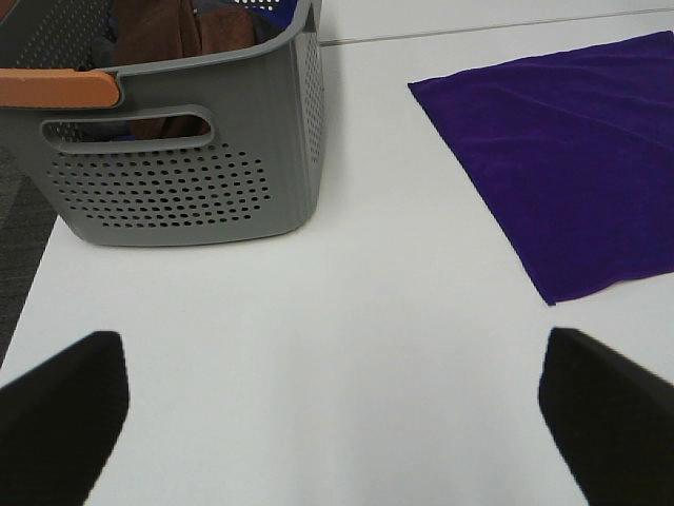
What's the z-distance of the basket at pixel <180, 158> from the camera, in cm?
approximately 39.2 cm
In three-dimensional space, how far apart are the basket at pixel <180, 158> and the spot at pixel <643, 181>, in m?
approximately 0.411 m
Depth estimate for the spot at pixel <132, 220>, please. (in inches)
approximately 17.7 in
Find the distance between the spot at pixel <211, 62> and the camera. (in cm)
approximately 32.6 cm
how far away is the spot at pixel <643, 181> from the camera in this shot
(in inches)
approximately 19.0 in
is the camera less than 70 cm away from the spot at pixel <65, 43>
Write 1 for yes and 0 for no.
1
